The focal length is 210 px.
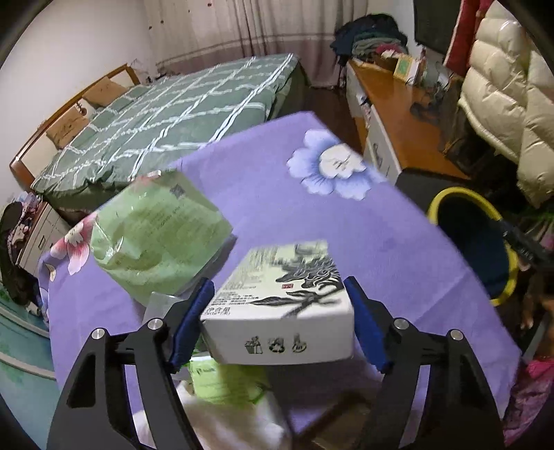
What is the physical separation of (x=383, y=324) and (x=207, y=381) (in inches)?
4.39

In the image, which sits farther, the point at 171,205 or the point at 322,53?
the point at 322,53

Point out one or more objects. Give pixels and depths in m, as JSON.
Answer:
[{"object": "green checked cover", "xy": [166, 125], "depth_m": 0.867}, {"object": "purple tablecloth", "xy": [311, 215], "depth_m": 0.242}, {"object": "green plastic bag", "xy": [155, 235], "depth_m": 0.184}, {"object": "small green packet", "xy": [225, 380], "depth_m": 0.107}]

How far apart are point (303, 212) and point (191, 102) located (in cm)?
116.2

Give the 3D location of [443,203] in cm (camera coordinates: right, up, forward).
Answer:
(30.9, 4.5, 29.9)

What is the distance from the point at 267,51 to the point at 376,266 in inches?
113.28

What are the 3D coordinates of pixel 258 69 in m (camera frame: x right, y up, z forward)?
(-0.115, 1.134, 1.217)

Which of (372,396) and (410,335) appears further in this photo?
(372,396)

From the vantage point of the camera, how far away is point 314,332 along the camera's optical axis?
79 mm

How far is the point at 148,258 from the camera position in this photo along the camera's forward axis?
0.586ft

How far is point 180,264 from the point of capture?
7.62 inches

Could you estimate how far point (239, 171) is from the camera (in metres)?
0.293

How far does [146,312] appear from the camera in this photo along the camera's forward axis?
0.150 metres

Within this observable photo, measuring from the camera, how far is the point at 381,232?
0.216m

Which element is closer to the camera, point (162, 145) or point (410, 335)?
point (410, 335)

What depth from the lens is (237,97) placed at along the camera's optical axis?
0.881 m

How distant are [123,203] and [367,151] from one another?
42.53 inches

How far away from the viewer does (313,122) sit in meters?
0.324
